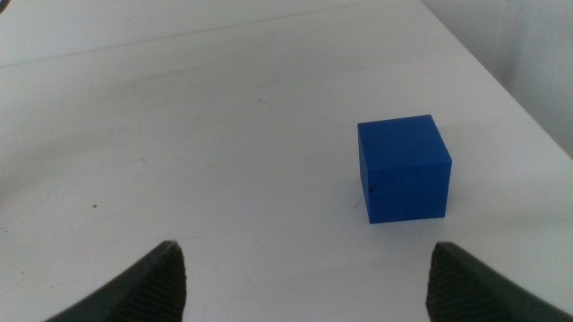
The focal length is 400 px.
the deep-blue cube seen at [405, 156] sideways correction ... 7 centimeters right
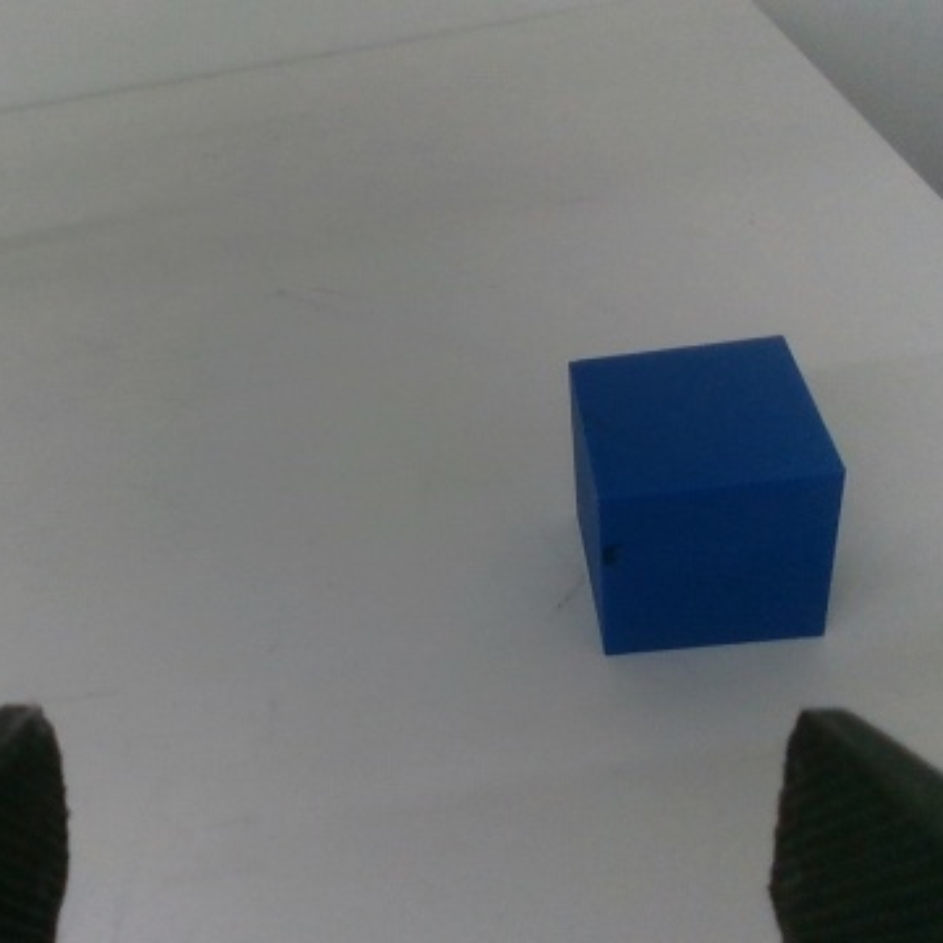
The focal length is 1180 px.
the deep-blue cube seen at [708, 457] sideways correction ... 7 centimeters right
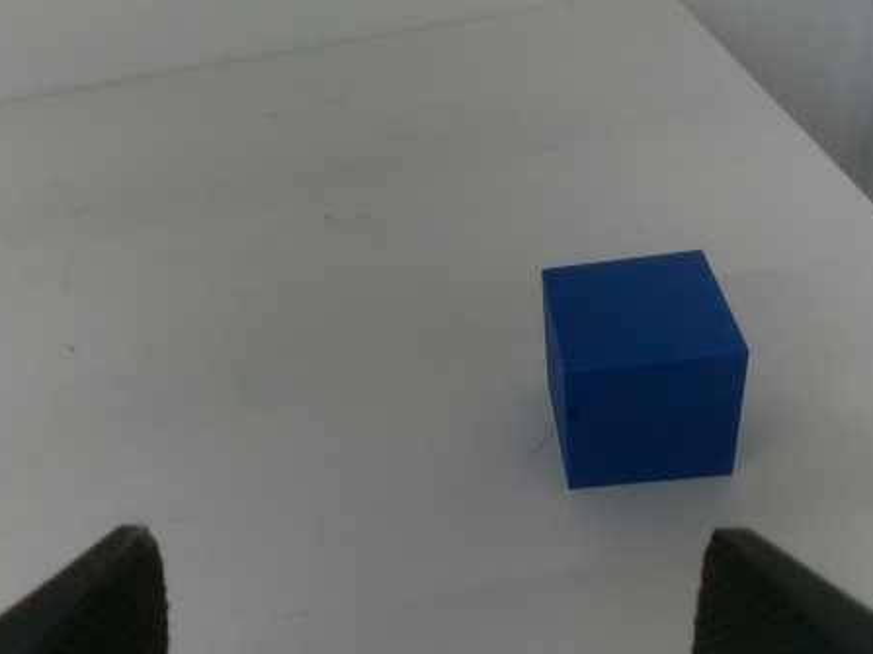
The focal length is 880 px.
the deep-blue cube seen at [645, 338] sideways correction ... 7 centimeters right
